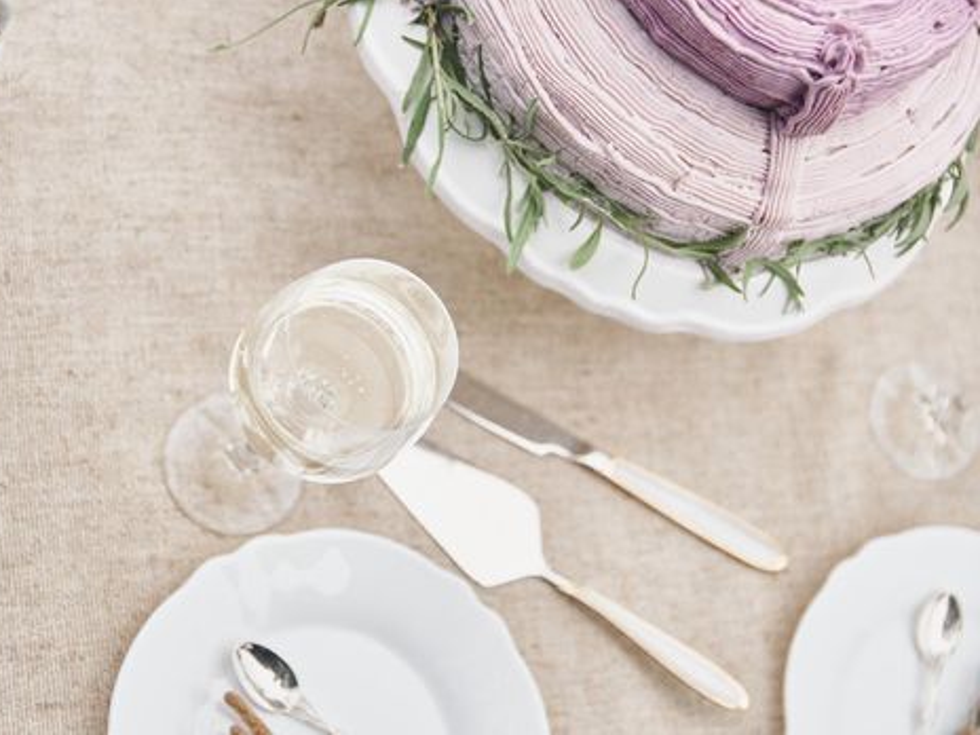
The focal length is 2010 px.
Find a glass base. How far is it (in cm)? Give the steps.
Position in the image: (224, 474)
Edges: (178, 419), (269, 526)
Apparent size = √((269 - 178)² + (526 - 419)²) = 140 px
Actual size ≈ 7.0 cm
Distance = focal length × actual size / apparent size = 2010 × 7.0 / 140 = 100.5 cm
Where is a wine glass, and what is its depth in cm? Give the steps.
Position in the image: (315, 396)
Edges: (182, 510), (434, 292)
Apparent size = √((434 - 182)² + (510 - 292)²) = 333 px
Actual size ≈ 15.4 cm
Distance = focal length × actual size / apparent size = 2010 × 15.4 / 333 = 93.0 cm
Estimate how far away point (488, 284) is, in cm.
105.8
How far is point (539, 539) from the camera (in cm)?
101.6
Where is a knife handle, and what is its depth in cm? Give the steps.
Position in the image: (691, 512)
Edges: (583, 455), (786, 564)
Apparent size = √((786 - 583)² + (564 - 455)²) = 230 px
Actual size ≈ 12.1 cm
Distance = focal length × actual size / apparent size = 2010 × 12.1 / 230 = 105.7 cm
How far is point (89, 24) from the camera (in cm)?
101.0
